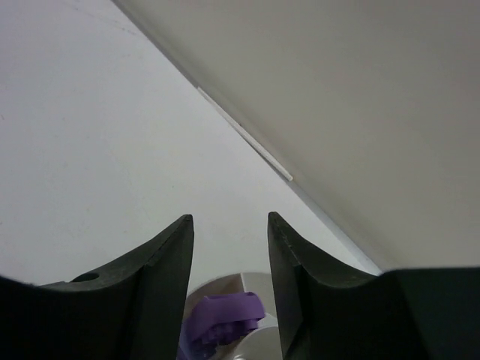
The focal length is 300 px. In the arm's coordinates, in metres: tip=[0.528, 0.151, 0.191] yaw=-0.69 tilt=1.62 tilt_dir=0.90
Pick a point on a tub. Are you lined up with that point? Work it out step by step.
Tub: at (214, 288)
Where the gripper would land if lowered straight down: (180, 324)
Gap right in the image ~ 0.007 m
Gap up in the image ~ -0.008 m, after correcting for the viewing angle (in raw pixels, the point is above the landing spot)
Image right, in the arm's axes = (cos(yaw), sin(yaw)) = (cos(-0.69), sin(-0.69)) = (0.771, -0.637)
Image up, in the arm's axes = (-sin(yaw), cos(yaw)) = (0.637, 0.771)
Move = gap right * image right + gap up * image up = 0.007 * (0.771, -0.637) + (-0.008) * (0.637, 0.771) = (0.000, -0.011) m
Target = tip + move = (0.528, 0.151) + (0.000, -0.011) = (0.528, 0.140) m
Length of the move = sqrt(0.000**2 + (-0.011)**2) = 0.011 m
Lined up (within 0.02 m)? 0.011 < 0.02, so yes
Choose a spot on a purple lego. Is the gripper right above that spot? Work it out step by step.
Purple lego: at (226, 319)
Where the gripper would land if lowered straight down: (180, 324)
Gap right in the image ~ 0.012 m
Gap up in the image ~ -0.032 m
Image right, in the arm's axes = (cos(yaw), sin(yaw)) = (cos(-0.69), sin(-0.69)) = (0.771, -0.637)
Image up, in the arm's axes = (-sin(yaw), cos(yaw)) = (0.637, 0.771)
Move = gap right * image right + gap up * image up = 0.012 * (0.771, -0.637) + (-0.032) * (0.637, 0.771) = (-0.011, -0.032) m
Target = tip + move = (0.528, 0.151) + (-0.011, -0.032) = (0.517, 0.119) m
Length of the move = sqrt((-0.011)**2 + (-0.032)**2) = 0.034 m
Lined up (within 0.02 m)? 0.034 >= 0.02, so no
